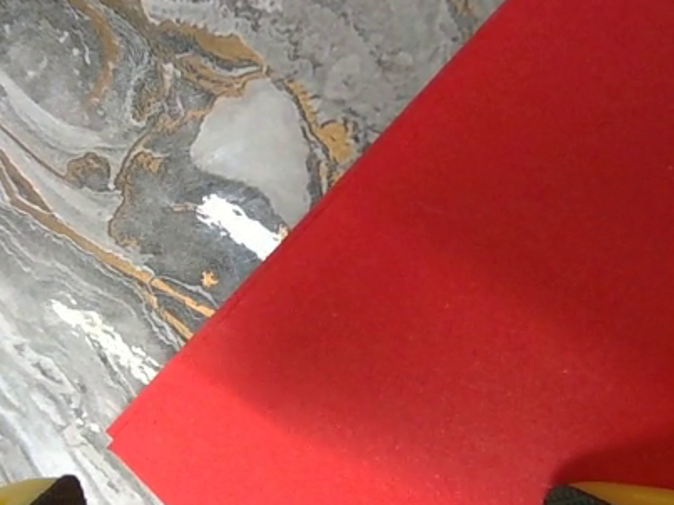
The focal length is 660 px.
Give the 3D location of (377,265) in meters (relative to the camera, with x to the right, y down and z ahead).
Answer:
(0.006, 0.002, 0.091)

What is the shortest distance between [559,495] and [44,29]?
0.345 ft

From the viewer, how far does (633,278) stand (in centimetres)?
7.7

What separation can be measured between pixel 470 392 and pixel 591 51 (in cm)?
4.7

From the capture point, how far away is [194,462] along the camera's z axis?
12.1 centimetres

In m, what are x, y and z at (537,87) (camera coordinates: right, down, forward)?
(0.023, -0.019, 0.075)

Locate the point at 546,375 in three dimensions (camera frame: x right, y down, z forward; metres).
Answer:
(0.027, 0.016, 0.086)

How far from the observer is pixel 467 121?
0.261 feet

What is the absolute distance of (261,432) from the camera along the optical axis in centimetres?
11.1

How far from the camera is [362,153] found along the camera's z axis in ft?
0.285

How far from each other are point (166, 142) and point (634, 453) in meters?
0.079

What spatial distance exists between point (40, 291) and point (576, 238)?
97 millimetres

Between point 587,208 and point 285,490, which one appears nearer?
point 587,208

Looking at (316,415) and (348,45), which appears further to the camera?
(316,415)

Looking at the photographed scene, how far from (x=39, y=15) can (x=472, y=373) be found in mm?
87

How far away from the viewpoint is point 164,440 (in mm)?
122

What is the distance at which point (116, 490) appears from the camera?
0.440 ft

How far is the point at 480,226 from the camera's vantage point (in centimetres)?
8.3

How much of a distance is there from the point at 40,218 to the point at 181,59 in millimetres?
45

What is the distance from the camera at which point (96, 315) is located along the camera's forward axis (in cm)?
11.9

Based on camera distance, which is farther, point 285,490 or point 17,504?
point 285,490
